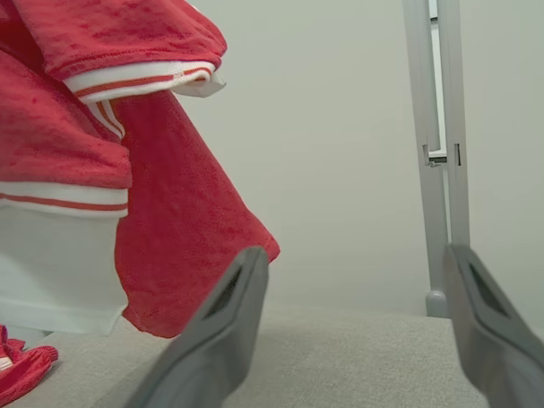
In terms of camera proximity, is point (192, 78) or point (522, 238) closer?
point (192, 78)

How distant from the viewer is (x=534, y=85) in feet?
1.889

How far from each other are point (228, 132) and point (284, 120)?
13.3cm

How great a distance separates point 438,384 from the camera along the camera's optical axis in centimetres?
34.4

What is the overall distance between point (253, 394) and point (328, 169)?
0.488 meters

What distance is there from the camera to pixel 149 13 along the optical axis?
26.2 centimetres

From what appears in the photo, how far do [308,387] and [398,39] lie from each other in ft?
1.739

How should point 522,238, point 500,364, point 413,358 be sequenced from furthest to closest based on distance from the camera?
point 522,238 → point 413,358 → point 500,364

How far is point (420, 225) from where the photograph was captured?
736mm

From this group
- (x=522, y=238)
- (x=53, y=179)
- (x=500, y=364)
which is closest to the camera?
(x=500, y=364)

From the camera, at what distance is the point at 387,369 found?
0.379m

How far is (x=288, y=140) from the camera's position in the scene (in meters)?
0.829

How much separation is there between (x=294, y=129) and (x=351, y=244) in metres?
0.238

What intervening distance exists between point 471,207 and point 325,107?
299 mm

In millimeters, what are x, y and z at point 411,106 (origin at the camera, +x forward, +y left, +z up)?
(685, -223, 156)

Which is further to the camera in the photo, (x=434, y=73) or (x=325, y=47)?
(x=325, y=47)

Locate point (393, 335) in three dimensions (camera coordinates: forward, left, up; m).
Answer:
(0.439, -0.126, -0.136)

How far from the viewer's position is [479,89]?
2.033ft

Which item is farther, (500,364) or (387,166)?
(387,166)

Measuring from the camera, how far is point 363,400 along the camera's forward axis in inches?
13.58

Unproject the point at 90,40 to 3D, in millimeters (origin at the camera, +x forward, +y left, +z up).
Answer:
(254, 95, 86)

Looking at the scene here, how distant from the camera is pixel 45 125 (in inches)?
10.16

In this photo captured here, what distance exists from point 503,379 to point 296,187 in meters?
0.785
